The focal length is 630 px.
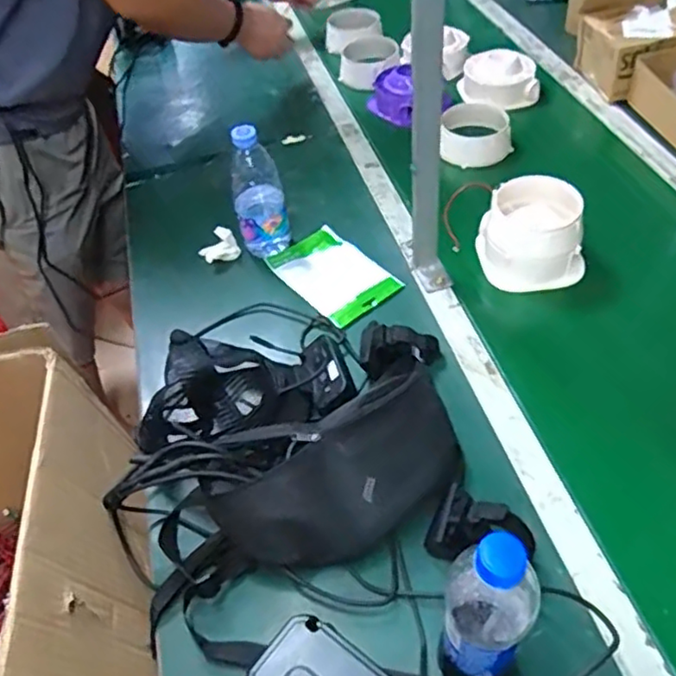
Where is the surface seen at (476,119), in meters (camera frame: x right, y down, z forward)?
(0.230, -0.362, 1.037)

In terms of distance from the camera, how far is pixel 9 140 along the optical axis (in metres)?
0.965

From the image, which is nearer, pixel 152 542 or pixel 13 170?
pixel 152 542

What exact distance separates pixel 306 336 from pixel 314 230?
21.2 centimetres

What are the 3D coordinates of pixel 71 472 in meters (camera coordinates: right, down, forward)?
(-0.256, 0.129, 0.607)

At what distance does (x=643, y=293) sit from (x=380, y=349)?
51.8 centimetres

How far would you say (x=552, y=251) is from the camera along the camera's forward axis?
0.811 meters

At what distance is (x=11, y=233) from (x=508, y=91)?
2.920ft

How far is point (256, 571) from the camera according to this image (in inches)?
24.49

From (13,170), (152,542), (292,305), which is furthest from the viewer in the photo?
(13,170)

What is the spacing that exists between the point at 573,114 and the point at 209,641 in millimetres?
1095

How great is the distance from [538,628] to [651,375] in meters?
0.366

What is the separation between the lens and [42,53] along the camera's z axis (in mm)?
925

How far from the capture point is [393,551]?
2.039 ft

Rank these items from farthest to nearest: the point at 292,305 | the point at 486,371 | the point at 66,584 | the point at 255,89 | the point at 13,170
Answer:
the point at 255,89 > the point at 13,170 > the point at 292,305 > the point at 486,371 > the point at 66,584

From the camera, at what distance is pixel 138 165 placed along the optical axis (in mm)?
1101

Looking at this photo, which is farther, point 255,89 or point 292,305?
point 255,89

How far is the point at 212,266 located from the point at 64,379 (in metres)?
0.330

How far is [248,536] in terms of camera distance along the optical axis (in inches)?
22.92

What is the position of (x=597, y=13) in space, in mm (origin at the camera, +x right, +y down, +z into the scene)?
(453, -566, 1087)

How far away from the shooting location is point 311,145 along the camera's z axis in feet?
3.656

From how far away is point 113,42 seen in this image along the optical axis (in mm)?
1309

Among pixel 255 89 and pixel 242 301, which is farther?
pixel 255 89
